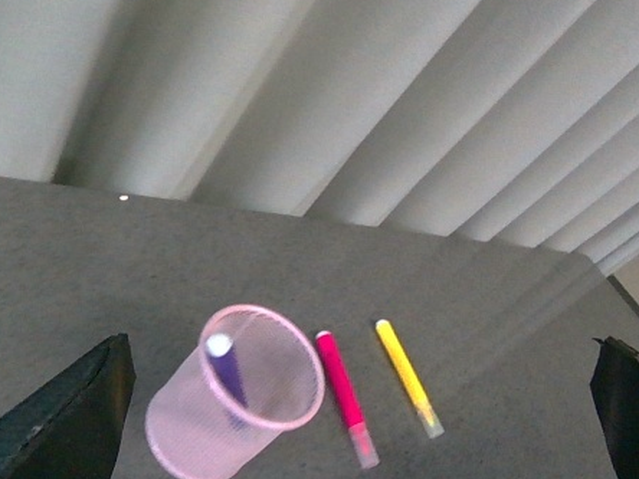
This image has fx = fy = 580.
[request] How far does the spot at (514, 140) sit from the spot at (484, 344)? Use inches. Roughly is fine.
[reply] 11
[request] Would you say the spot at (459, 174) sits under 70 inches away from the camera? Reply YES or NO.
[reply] YES
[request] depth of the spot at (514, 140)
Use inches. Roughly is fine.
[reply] 30
